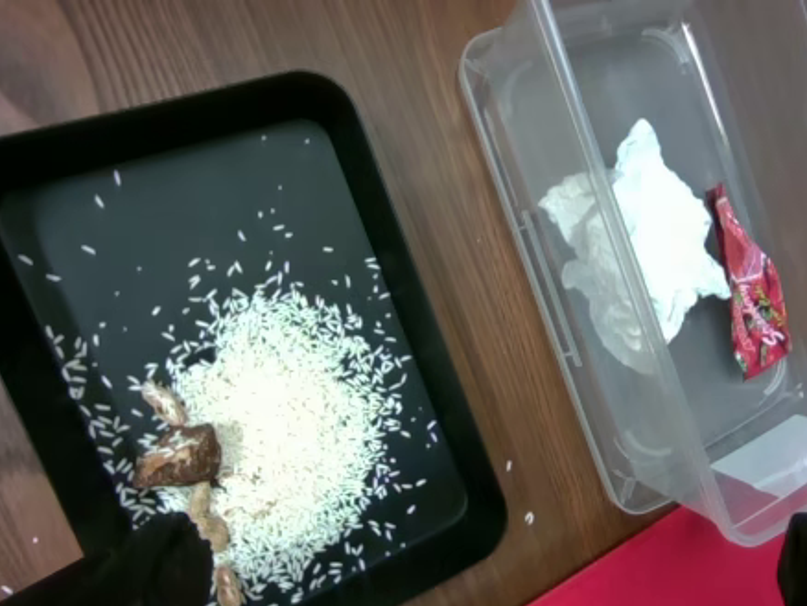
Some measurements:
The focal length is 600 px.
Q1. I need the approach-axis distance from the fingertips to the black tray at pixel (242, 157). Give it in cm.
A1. Approx. 25.8 cm.

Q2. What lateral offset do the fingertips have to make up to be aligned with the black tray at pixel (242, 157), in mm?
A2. 136 mm left.

